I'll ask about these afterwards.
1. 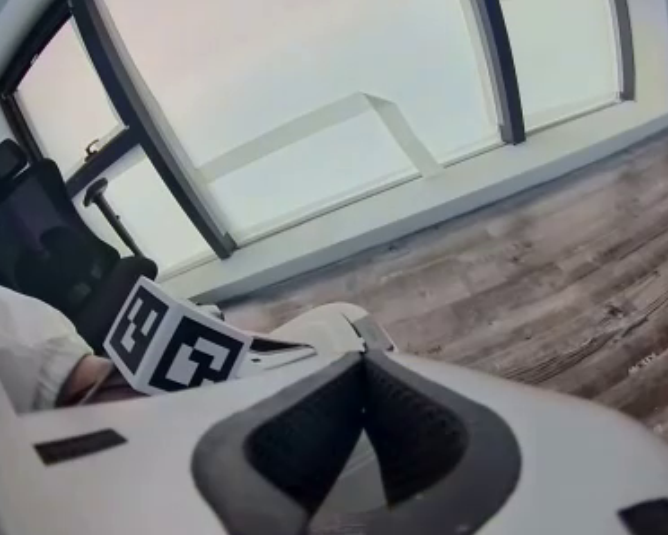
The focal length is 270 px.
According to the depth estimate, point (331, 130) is 1160 millimeters from the camera.
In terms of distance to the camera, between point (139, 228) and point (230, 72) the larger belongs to point (139, 228).
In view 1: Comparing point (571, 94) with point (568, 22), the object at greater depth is point (571, 94).
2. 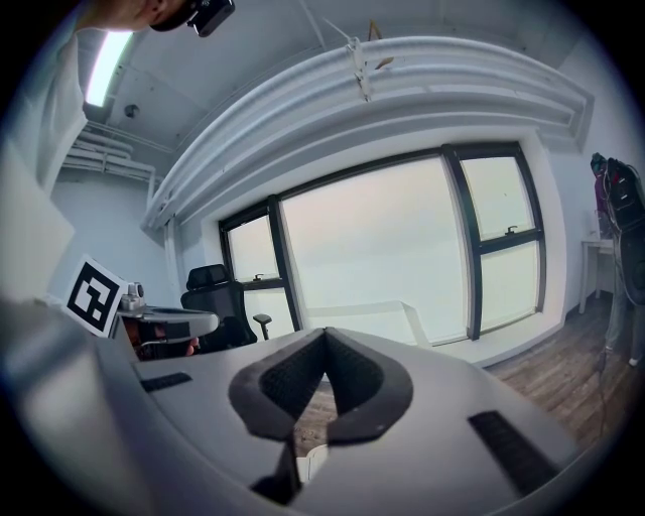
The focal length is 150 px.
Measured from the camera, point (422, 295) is 1155 millimeters away.
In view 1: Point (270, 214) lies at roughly 1450 millimeters from the camera.
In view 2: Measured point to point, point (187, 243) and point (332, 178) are 2121 millimeters apart.
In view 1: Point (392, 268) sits 998 millimeters from the camera.
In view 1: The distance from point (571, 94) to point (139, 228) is 2655 millimeters.
